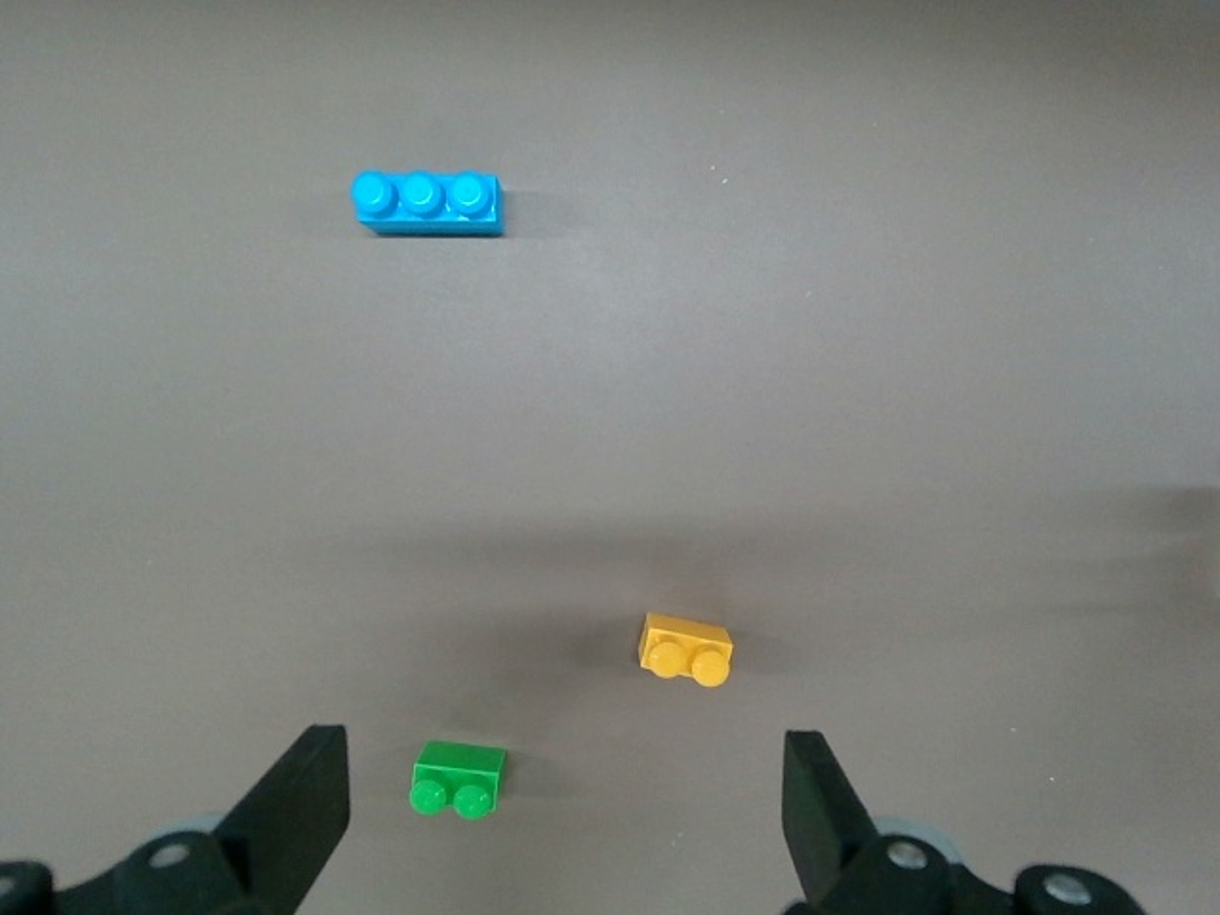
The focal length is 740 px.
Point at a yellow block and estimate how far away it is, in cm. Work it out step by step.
Pixel: (679, 647)
Edge pixels: (642, 641), (729, 660)
Apparent span = sqrt((729 - 642)^2 + (660 - 641)^2) = 89 px
True span: about 6.3 cm
Depth = focal length * true span / apparent span = 740 * 6.3 / 89 = 52.4 cm
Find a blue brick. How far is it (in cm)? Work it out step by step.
Pixel: (422, 201)
Edge pixels: (355, 203), (502, 203)
Apparent span = 502 - 355 = 147 px
True span: about 9.5 cm
Depth = focal length * true span / apparent span = 740 * 9.5 / 147 = 47.8 cm
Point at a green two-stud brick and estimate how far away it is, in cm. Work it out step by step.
Pixel: (454, 776)
Edge pixels: (414, 776), (497, 785)
Apparent span = sqrt((497 - 414)^2 + (785 - 776)^2) = 83 px
True span: about 6.1 cm
Depth = focal length * true span / apparent span = 740 * 6.1 / 83 = 54.4 cm
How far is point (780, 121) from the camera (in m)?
0.525
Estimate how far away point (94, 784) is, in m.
0.572
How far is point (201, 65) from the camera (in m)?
0.514
